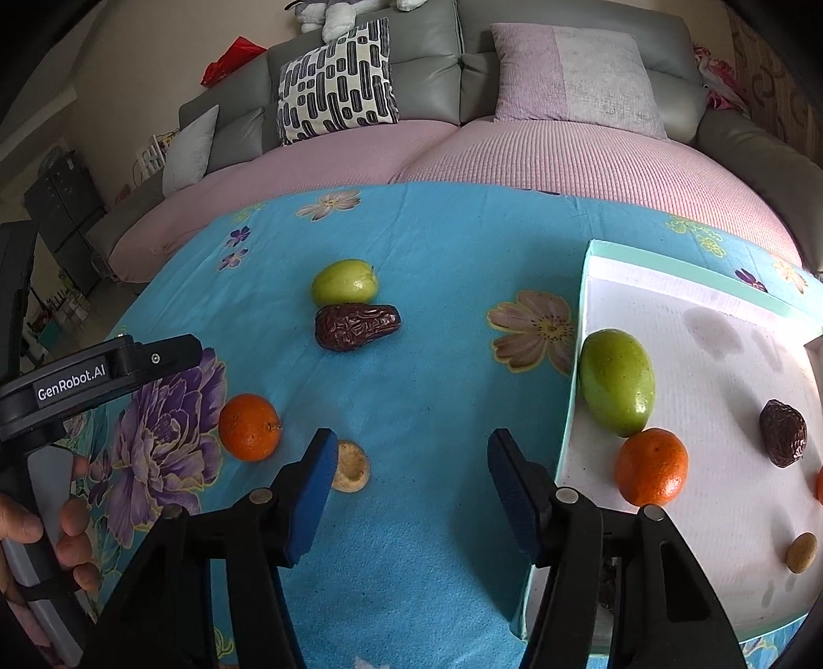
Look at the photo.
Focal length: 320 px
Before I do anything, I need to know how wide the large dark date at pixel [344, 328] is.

2.9 cm

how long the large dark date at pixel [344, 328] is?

5.4 cm

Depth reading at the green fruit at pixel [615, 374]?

11.8 cm

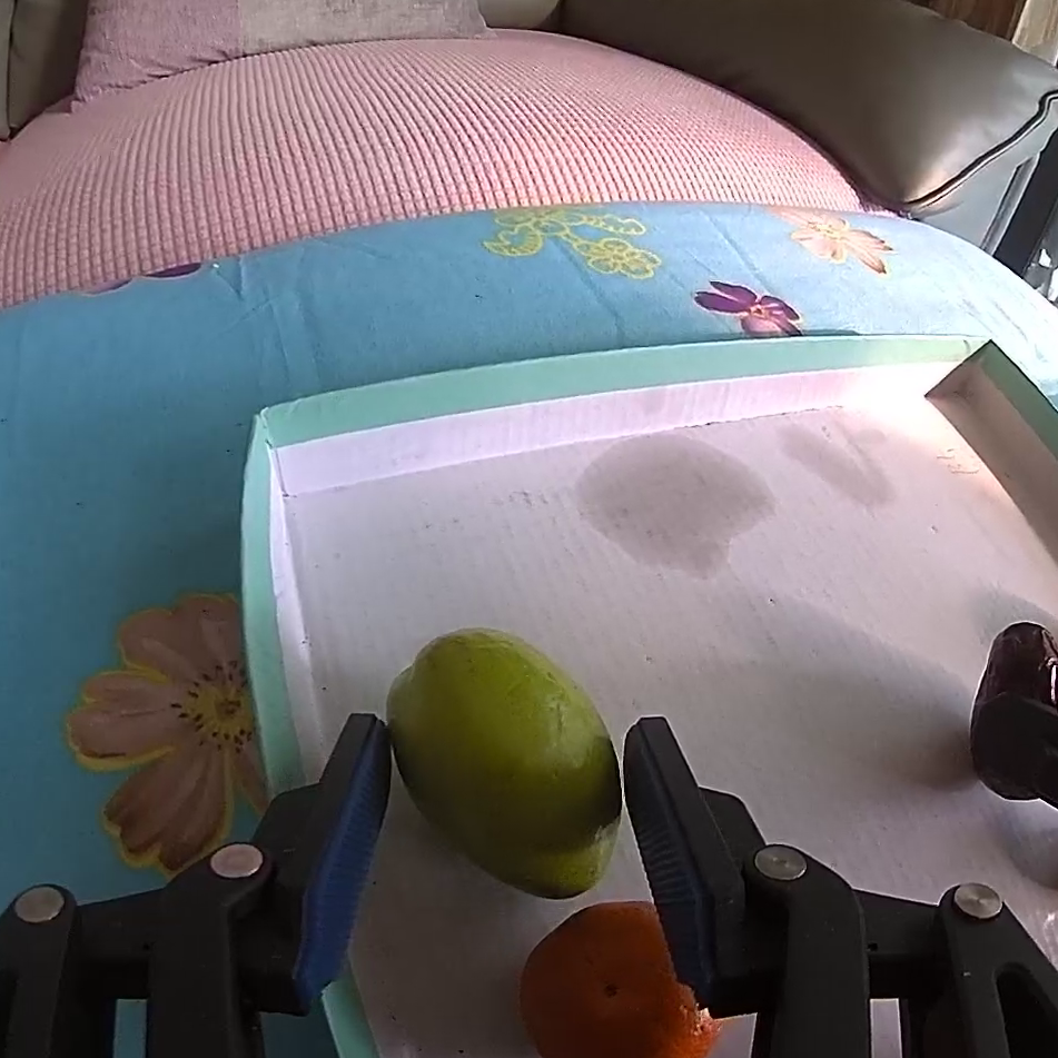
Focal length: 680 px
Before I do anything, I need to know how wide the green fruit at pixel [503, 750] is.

3.4 cm

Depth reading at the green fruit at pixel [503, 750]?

10.4 cm

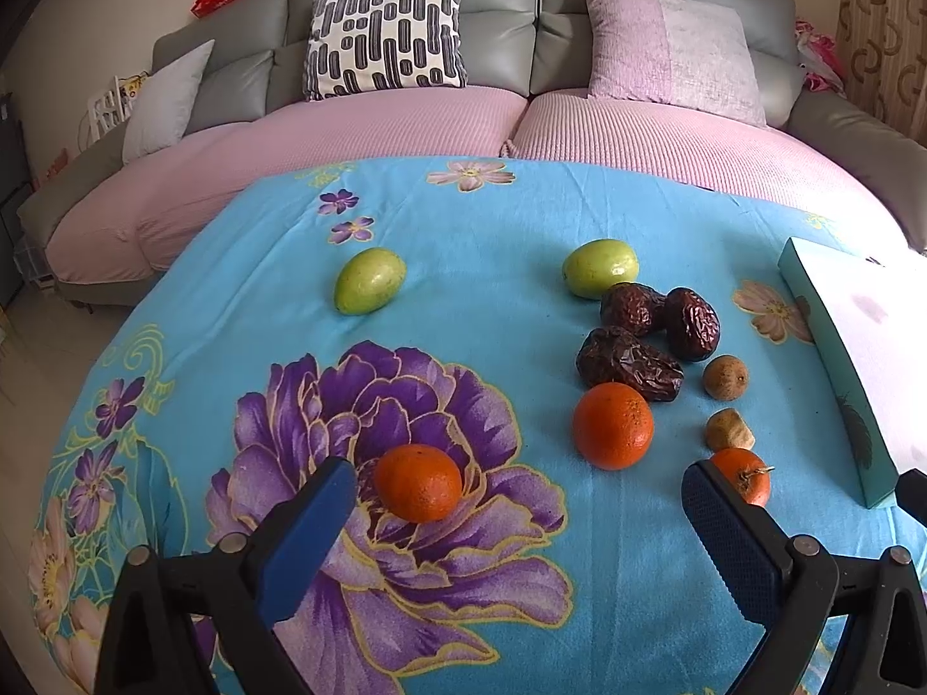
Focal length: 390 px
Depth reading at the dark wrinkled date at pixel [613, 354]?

18.3 cm

